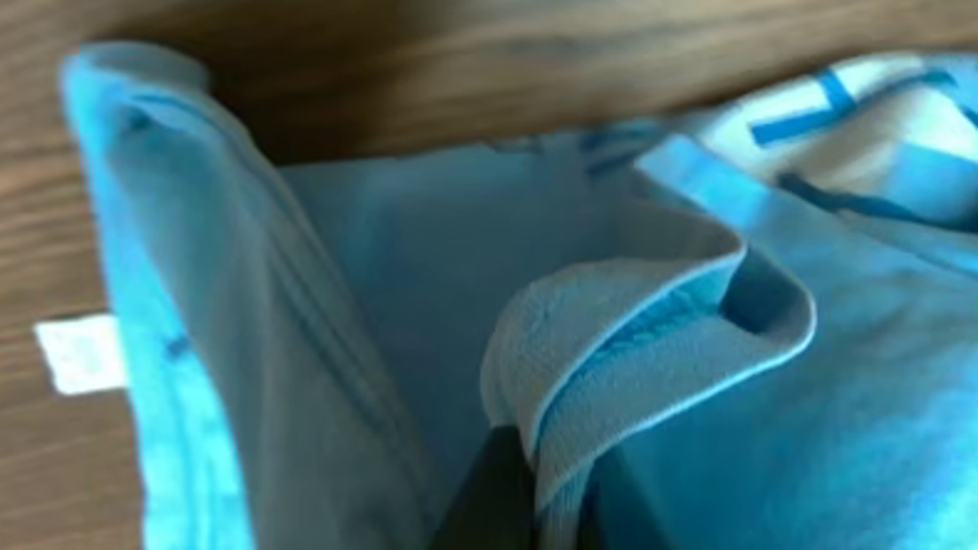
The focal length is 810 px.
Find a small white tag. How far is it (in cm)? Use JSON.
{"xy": [77, 340], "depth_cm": 25.0}
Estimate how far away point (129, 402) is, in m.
0.261
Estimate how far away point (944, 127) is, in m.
0.242
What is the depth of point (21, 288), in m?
0.242
